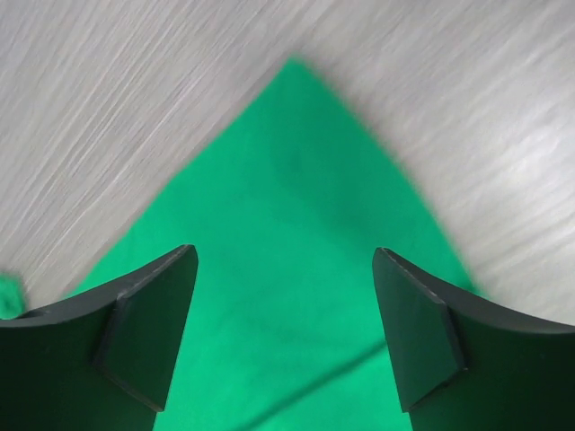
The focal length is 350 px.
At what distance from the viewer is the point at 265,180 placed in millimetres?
243

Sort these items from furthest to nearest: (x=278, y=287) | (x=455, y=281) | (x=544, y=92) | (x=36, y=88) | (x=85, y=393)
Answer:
(x=36, y=88) → (x=278, y=287) → (x=455, y=281) → (x=544, y=92) → (x=85, y=393)

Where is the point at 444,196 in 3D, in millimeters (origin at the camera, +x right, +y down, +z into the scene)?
(93, -11, 210)

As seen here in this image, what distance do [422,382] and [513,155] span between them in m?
0.155

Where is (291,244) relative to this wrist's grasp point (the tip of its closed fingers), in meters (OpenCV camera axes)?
(0.005, 0.003, 0.099)

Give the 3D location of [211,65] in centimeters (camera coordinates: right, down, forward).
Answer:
(-5.2, -10.1, 23.7)

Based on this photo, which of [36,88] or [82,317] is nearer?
[82,317]

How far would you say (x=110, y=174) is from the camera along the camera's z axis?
284 mm

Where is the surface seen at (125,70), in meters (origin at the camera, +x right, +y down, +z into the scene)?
(-0.121, -0.107, 0.259)

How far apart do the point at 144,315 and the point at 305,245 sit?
0.157 m

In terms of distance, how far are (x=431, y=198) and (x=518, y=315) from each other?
0.140 m

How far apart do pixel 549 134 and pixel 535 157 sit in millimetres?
13

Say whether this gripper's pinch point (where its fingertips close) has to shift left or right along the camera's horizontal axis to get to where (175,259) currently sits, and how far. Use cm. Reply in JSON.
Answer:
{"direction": "left", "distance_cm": 3.8}

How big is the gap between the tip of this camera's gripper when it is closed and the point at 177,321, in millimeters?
48

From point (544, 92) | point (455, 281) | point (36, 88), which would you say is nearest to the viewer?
point (544, 92)

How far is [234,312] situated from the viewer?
0.277 meters

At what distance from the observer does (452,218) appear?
0.212 meters

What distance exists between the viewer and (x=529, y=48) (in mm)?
181

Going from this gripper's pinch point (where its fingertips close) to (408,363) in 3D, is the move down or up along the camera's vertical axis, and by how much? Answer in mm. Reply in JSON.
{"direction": "down", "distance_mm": 27}

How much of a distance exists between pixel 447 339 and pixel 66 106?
0.320 m

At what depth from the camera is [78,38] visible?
0.872 feet

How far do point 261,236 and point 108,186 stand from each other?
0.458 ft

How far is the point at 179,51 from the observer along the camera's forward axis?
24.2 cm

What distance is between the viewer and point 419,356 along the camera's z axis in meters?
0.098

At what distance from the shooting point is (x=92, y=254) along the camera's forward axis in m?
0.312

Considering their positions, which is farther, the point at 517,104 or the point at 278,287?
the point at 278,287

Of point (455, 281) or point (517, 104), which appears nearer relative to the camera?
point (517, 104)
